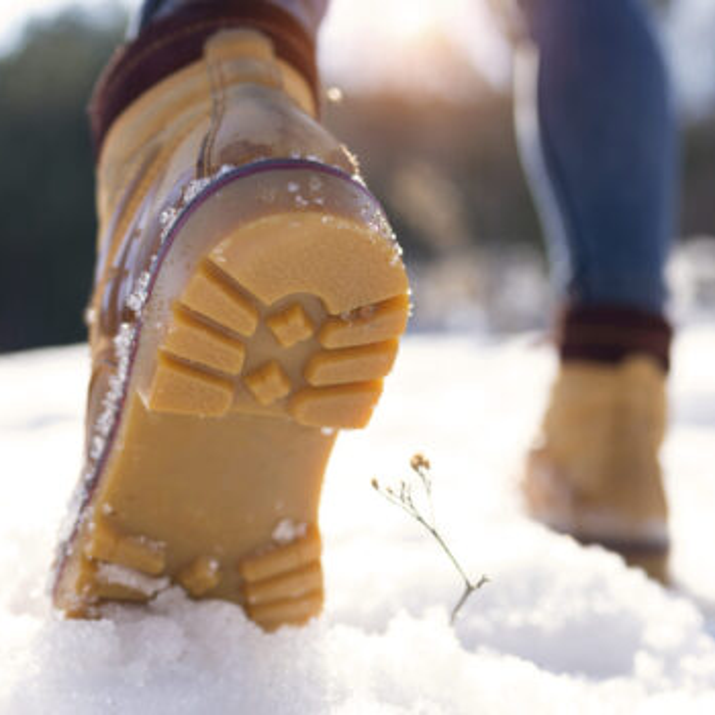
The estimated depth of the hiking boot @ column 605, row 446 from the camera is 1033 mm.
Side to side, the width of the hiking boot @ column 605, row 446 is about 86 mm.
